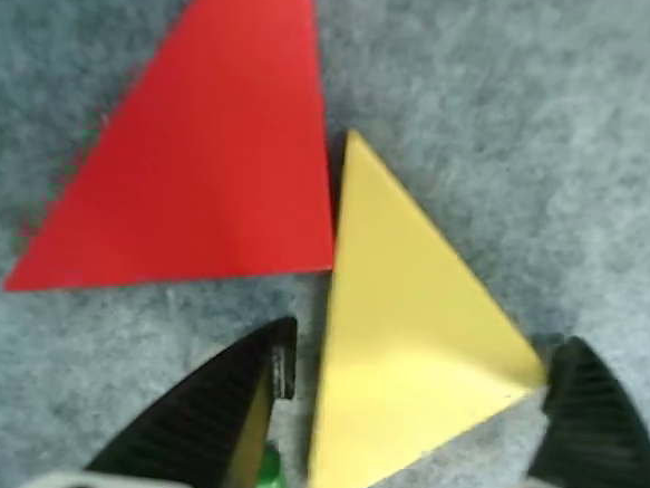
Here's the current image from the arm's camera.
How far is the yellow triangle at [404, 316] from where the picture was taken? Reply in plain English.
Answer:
Looks like 4.2 inches.
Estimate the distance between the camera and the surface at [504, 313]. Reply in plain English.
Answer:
Estimated at 4.5 inches.
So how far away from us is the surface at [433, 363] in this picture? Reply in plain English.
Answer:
Somewhere near 4.4 inches.
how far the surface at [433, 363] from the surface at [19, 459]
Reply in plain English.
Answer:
4.4 inches or so.
